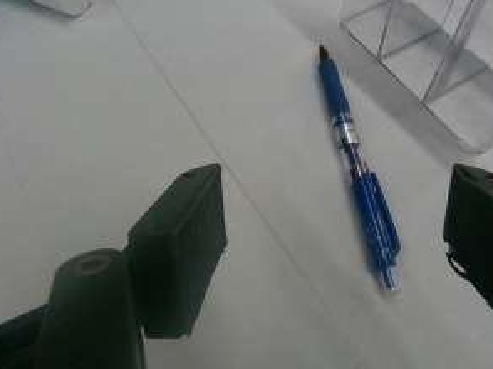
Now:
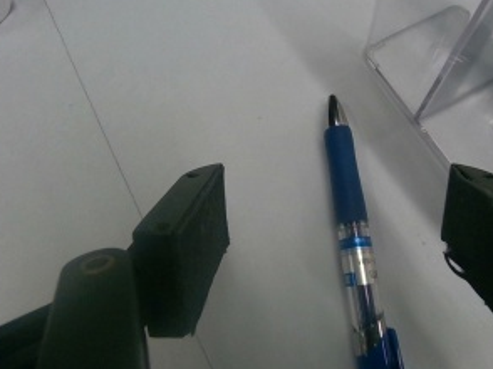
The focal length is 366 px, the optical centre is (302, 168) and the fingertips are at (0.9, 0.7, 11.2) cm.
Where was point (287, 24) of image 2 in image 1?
[286, 10]
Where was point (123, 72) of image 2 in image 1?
[174, 41]
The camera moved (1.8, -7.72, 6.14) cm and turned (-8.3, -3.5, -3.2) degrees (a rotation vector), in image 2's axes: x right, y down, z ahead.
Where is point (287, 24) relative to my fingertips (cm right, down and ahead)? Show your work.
Same point in image 1: (286, 10)
Lens distortion: small
Without the rotation = (286, 10) rotated by (8.3, 3.5, 3.2) degrees = (319, -58)
Shift in y = -58 - 24 = -82 px
Pixels from centre = -58 - 168 = -226 px
Depth = (focal length * move down - pixels from centre * move ahead) / shift = (366 * (-7.72) - (-226) * 6.14) / (-82) = (-2825.52 - (-1387.64)) / (-82) = -1437.88 / (-82) = 17.5 cm
Right of the camera = (x - centre x) * depth / focal length = (287 - 302) * 17.5 / 366 = -0.7 cm
Down from the camera = (y - centre y) * depth / focal length = (24 - 168) * 17.5 / 366 = -6.9 cm
Offset = (right, down, depth) - fingertips = (-0.7, -6.9, 17.5) - (0.9, 0.7, 11.2) = (-1.6, -7.6, 6.3) cm
Would the fingertips close on that exact spot? no
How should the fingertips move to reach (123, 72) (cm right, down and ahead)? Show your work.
Same point in image 1: (174, 41)
Lens distortion: small
Without the rotation = (174, 41) rotated by (8.3, 3.5, 3.2) degrees = (200, -26)
Shift in y = -26 - 72 = -98 px
Pixels from centre = -26 - 168 = -194 px
Depth = (focal length * move down - pixels from centre * move ahead) / shift = (366 * (-7.72) - (-194) * 6.14) / (-98) = (-2825.52 - (-1191.16)) / (-98) = -1634.36 / (-98) = 16.7 cm
Right of the camera = (x - centre x) * depth / focal length = (123 - 302) * 16.7 / 366 = -8.2 cm
Down from the camera = (y - centre y) * depth / focal length = (72 - 168) * 16.7 / 366 = -4.4 cm
Offset = (right, down, depth) - fingertips = (-8.2, -4.4, 16.7) - (0.9, 0.7, 11.2) = (-9.1, -5.1, 5.5) cm
Would the fingertips close on that exact spot? no
